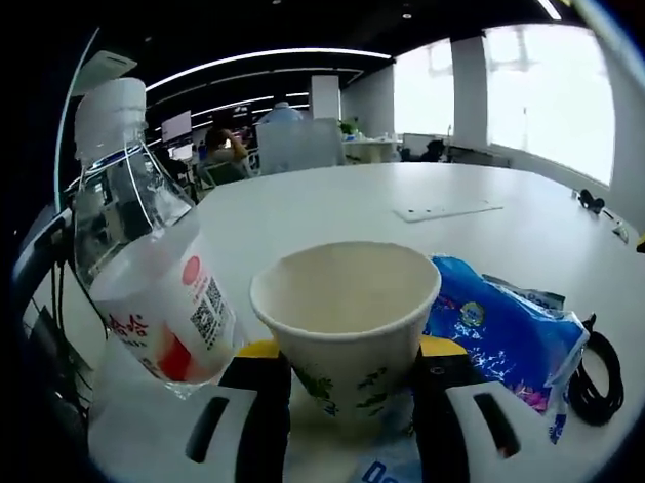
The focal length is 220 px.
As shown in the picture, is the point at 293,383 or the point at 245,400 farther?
the point at 293,383

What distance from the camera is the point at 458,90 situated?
6.745ft

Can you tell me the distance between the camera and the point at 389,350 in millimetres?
60

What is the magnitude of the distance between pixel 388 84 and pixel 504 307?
5081 mm

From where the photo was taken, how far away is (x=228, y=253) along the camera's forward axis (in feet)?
0.947

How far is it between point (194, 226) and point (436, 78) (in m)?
3.991

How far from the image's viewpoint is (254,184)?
691mm

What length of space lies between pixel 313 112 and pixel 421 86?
291.8 cm

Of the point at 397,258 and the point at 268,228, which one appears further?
the point at 268,228

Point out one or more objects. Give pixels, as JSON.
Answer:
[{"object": "coiled black cable", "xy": [594, 374]}]

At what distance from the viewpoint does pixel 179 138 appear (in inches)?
96.85

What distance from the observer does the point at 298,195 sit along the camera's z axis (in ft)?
1.656

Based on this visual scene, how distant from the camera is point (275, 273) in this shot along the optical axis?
0.310 ft

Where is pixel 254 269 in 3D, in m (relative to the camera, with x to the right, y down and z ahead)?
(-0.081, 0.033, 0.250)

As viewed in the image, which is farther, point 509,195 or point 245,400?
point 509,195

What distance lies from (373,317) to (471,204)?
16.81 inches

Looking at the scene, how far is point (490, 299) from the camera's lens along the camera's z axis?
0.363ft

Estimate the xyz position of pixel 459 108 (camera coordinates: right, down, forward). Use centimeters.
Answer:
(187.6, -191.8, 217.4)
